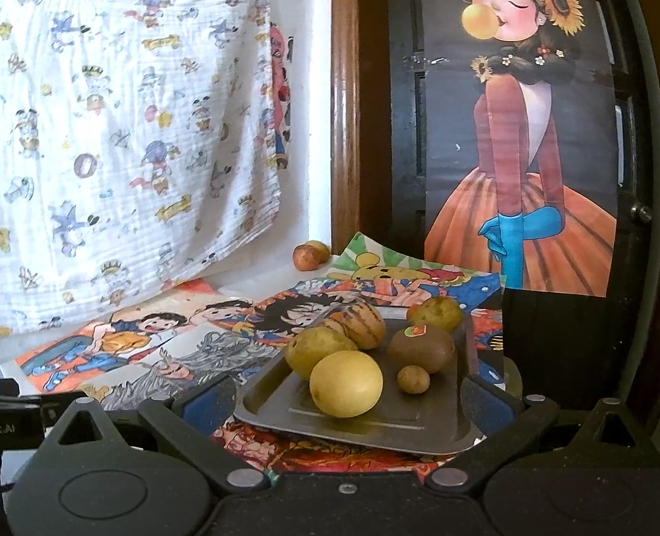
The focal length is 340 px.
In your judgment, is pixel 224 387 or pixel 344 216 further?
pixel 344 216

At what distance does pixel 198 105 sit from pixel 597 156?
101.2 cm

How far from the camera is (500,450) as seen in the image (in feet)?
0.190

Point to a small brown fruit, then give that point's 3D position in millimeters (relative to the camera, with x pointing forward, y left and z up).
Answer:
[413, 379], at (287, -72, -97)

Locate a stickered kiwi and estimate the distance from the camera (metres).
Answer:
(421, 348), 0.306 metres

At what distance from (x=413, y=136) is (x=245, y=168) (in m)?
0.537

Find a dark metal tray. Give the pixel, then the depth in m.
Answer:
(391, 422), 0.255 m

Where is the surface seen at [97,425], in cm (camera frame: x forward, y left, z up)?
(6.2, 5.5, -3.5)

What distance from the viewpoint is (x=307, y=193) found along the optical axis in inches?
34.71

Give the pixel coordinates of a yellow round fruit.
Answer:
(347, 383)

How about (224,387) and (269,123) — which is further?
(269,123)

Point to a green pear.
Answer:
[319, 350]

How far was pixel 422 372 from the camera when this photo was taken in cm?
29.0

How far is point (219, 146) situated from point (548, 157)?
84.8 cm

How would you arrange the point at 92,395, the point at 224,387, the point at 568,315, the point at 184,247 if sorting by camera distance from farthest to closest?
the point at 568,315 → the point at 184,247 → the point at 92,395 → the point at 224,387

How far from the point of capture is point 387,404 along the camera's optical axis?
11.09 inches

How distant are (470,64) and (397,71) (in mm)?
222

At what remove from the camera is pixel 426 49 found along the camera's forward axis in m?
0.873

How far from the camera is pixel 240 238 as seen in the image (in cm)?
66.2

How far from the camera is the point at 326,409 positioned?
25.3 centimetres

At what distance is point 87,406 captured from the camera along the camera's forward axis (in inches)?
2.72

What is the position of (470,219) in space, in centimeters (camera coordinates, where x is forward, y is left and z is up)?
(93.8, -40.1, 14.4)

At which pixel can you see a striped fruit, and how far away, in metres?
[363, 329], 0.374 metres
